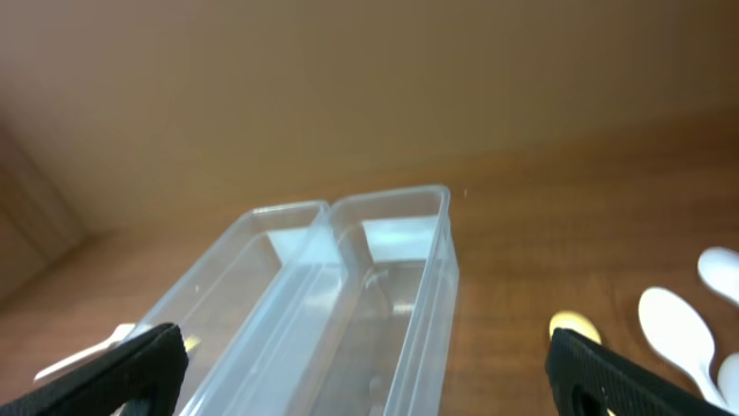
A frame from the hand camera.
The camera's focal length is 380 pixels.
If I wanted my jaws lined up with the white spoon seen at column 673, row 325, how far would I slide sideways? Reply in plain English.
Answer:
Roughly 221 mm to the right for the white spoon seen at column 673, row 325.
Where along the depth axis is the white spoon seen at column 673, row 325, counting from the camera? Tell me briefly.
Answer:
Maybe 267 mm.
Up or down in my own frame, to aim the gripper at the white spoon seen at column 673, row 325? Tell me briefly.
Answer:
You'd move down.
